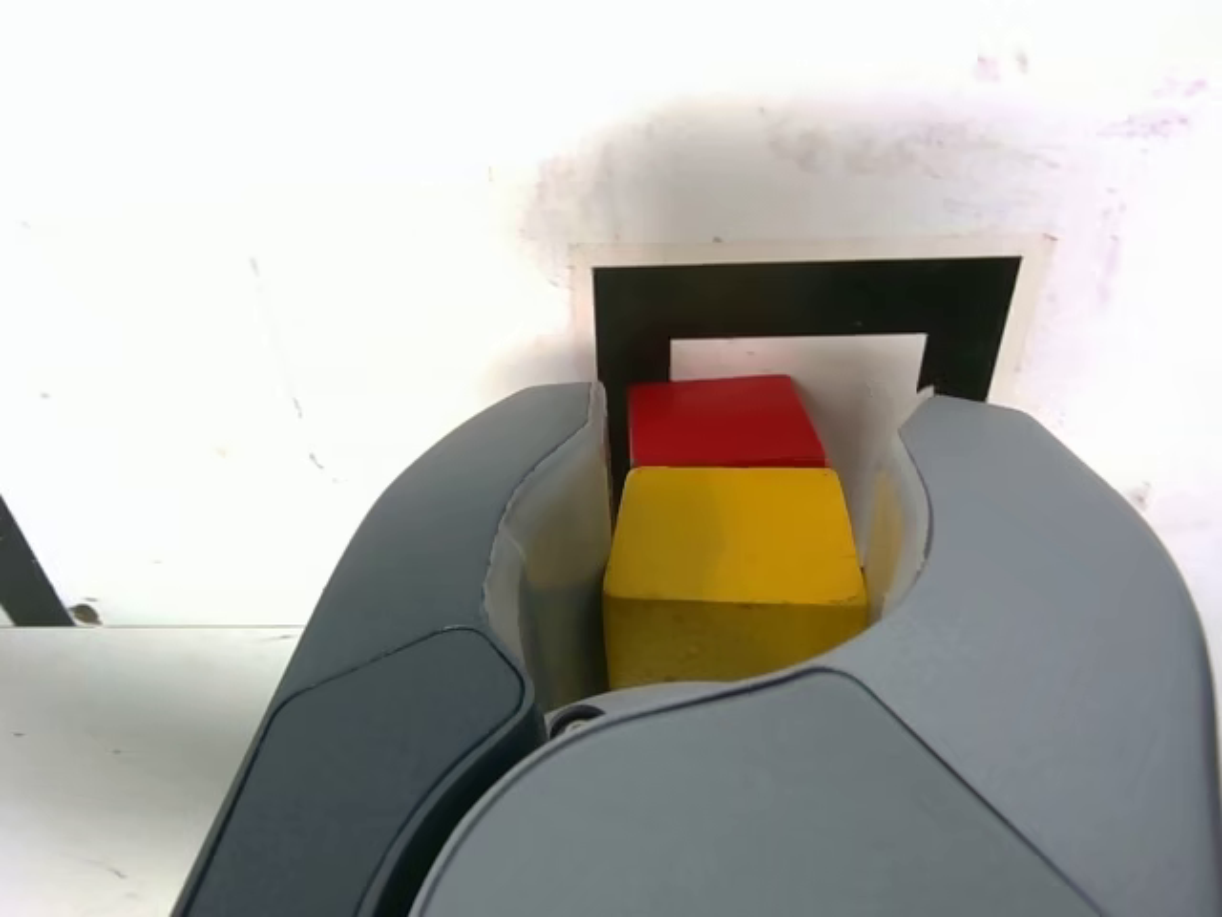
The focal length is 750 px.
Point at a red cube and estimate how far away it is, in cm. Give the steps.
Position in the image: (745, 421)
Edges: (629, 421), (810, 421)
Apparent span = 810 - 629 = 181 px
Physical span ≈ 4.0 cm
Depth = focal length × physical span / apparent span = 750 × 4.0 / 181 = 16.6 cm
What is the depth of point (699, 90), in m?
0.15
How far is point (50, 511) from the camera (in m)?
0.21
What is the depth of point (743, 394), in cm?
17.7
